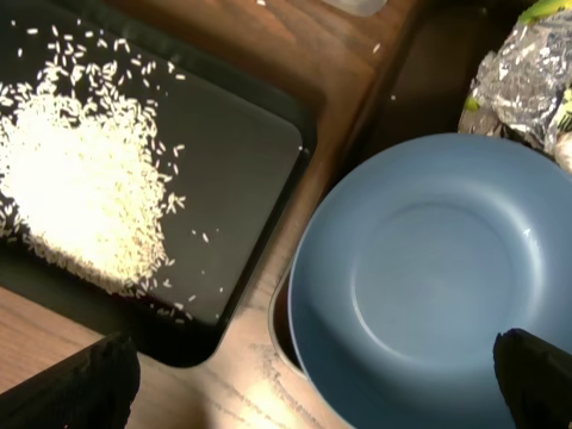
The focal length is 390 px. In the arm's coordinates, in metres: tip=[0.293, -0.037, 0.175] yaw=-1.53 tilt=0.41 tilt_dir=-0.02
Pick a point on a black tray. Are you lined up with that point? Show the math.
Black tray: at (243, 126)
Spot straight below the gripper: (306, 259)
Offset right in the image ≈ -0.045 m
Offset up in the image ≈ 0.087 m
Image right, in the arm's axes = (cos(yaw), sin(yaw)) = (cos(-1.53), sin(-1.53)) = (0.041, -0.999)
Image up, in the arm's axes = (-sin(yaw), cos(yaw)) = (0.999, 0.041)
Move = offset right * image right + offset up * image up = -0.045 * (0.041, -0.999) + 0.087 * (0.999, 0.041) = (0.085, 0.049) m
Target = tip + move = (0.293, -0.037) + (0.085, 0.049) = (0.378, 0.012) m
Distance to move = sqrt(0.085^2 + 0.049^2) = 0.098 m
Lined up (within 0.02 m)? 0.098 >= 0.02, so no
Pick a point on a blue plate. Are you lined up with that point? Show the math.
Blue plate: at (455, 250)
Spot straight below the gripper: (306, 259)
Offset right in the image ≈ 0.107 m
Offset up in the image ≈ 0.002 m
Image right, in the arm's axes = (cos(yaw), sin(yaw)) = (cos(-1.53), sin(-1.53)) = (0.041, -0.999)
Image up, in the arm's axes = (-sin(yaw), cos(yaw)) = (0.999, 0.041)
Move = offset right * image right + offset up * image up = 0.107 * (0.041, -0.999) + 0.002 * (0.999, 0.041) = (0.006, -0.107) m
Target = tip + move = (0.293, -0.037) + (0.006, -0.107) = (0.299, -0.144) m
Distance to move = sqrt(0.006^2 + (-0.107)^2) = 0.107 m
Lined up (within 0.02 m)? 0.107 >= 0.02, so no
